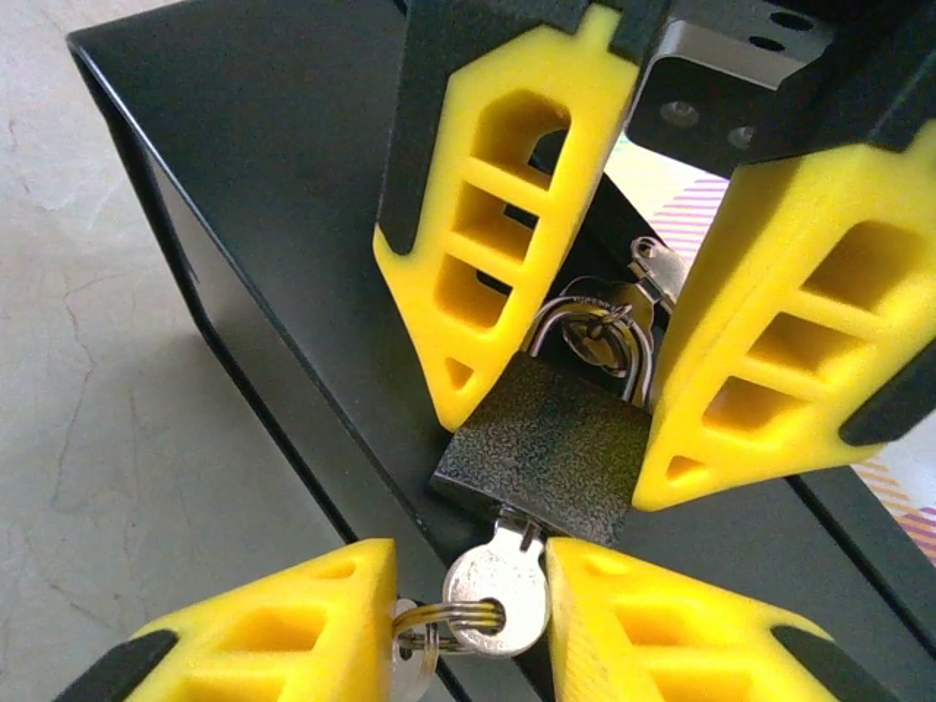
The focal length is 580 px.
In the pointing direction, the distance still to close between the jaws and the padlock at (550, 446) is one centimetre.
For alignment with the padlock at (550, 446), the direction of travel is right.
